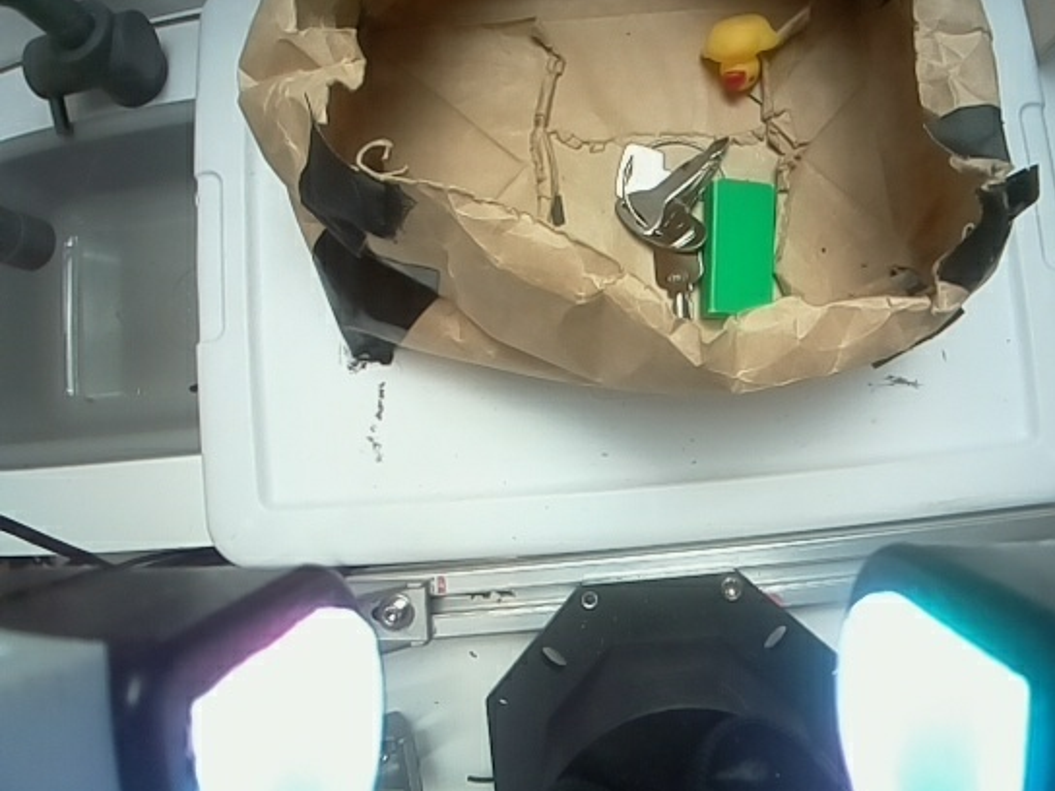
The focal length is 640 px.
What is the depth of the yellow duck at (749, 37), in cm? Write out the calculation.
Physical size ≈ 2.4 cm
Edges: (725, 19), (769, 52)
Size in the image = √((769 − 725)² + (52 − 19)²) = 55 px
Distance = focal length × physical size / size in the image = 640 × 2.4 / 55 = 27.9 cm
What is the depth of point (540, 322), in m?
0.212
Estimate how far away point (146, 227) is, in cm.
31.9
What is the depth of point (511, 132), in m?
0.300
